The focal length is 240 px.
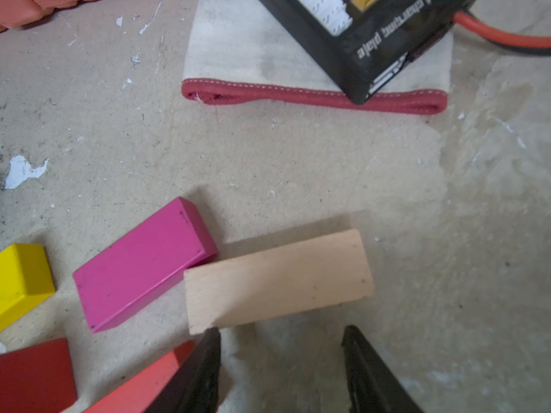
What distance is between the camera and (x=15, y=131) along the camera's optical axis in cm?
15.9

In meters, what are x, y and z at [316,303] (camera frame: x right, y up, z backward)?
(0.016, -0.034, -0.089)

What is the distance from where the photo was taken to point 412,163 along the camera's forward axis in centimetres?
10.8

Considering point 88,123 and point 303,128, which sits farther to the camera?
point 88,123

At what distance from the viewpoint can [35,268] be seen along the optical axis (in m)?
0.126

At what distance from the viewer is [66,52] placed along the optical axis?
0.543ft

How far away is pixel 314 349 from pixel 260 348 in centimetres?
2.3

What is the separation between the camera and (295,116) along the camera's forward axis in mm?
124

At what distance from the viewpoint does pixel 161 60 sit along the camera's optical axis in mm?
148

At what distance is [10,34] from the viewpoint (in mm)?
181

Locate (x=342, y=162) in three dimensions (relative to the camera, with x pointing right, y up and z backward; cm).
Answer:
(3.2, 2.0, -11.4)

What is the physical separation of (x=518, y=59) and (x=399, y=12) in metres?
0.065

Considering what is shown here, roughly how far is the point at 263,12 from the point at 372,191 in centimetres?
10.4

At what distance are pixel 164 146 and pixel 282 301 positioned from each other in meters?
0.102

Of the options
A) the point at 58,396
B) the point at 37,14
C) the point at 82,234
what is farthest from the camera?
the point at 37,14

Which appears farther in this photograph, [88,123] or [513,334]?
[88,123]

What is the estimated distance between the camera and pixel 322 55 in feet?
0.354

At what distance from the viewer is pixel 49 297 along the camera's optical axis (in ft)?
0.426

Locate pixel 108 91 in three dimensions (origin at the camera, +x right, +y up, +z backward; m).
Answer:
(-0.104, 0.068, -0.151)

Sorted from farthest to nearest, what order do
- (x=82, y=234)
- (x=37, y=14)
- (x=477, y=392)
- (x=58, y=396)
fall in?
(x=37, y=14) > (x=82, y=234) > (x=58, y=396) > (x=477, y=392)

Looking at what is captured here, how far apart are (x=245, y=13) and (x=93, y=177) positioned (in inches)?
4.75

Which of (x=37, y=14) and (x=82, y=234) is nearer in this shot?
(x=82, y=234)

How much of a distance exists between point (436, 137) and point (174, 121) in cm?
13.6
